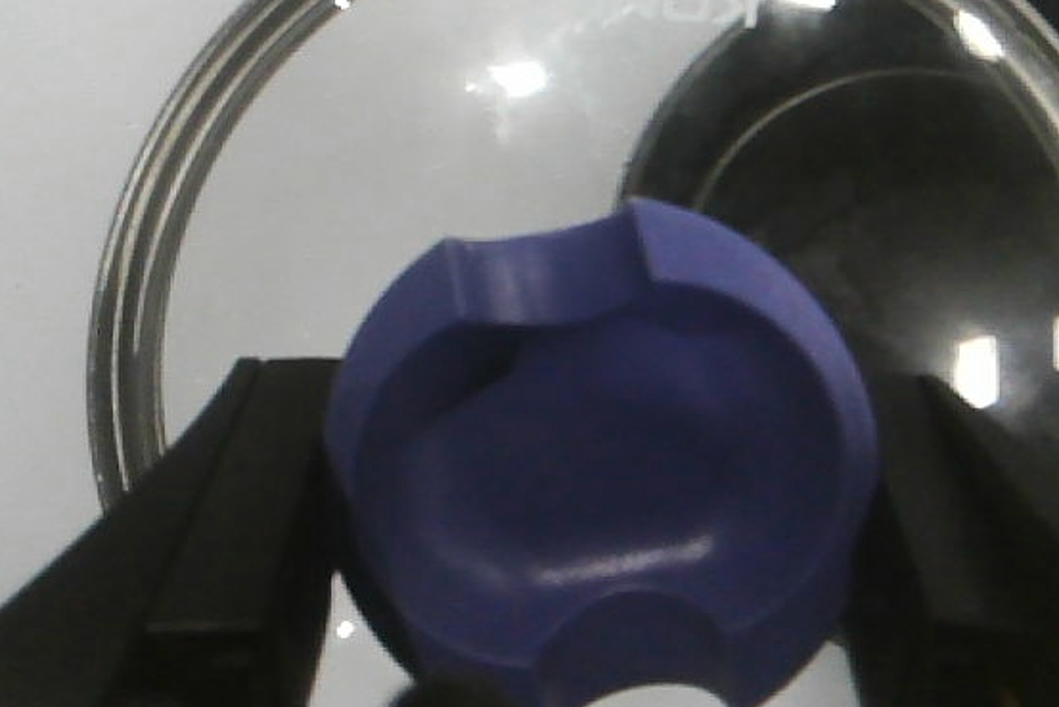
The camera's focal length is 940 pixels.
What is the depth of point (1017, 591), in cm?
8.0
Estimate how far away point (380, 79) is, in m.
0.317
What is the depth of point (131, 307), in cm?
16.5
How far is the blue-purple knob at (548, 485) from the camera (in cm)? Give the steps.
Physical size ≈ 4.9 cm
Edges: (350, 527), (871, 418)
Apparent size = sqrt((871 - 350)^2 + (527 - 418)^2) = 532 px
Depth = focal length * physical size / apparent size = 940 * 4.9 / 532 = 8.7 cm
